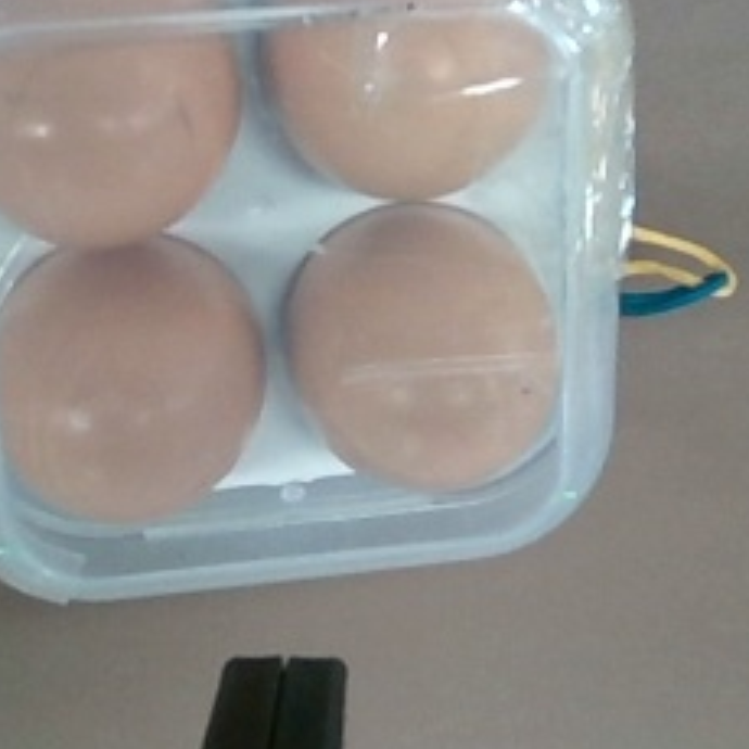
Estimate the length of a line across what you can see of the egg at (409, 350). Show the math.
Real size ≈ 4.0 cm
Edge pixels: (295, 373), (551, 322)
Size in pixels = sqrt((551 - 295)^2 + (373 - 322)^2) = 261 px
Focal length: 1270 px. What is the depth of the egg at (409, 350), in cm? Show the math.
Distance from the camera = focal length * real size / size in pixels = 1270 * 4.0 / 261 = 19.5 cm
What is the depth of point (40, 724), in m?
0.260
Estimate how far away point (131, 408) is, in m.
0.183
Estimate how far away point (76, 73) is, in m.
0.169
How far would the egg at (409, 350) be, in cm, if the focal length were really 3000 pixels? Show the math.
Distance from the camera = focal length * real size / size in pixels = 3000 * 4.0 / 261 = 46.0 cm
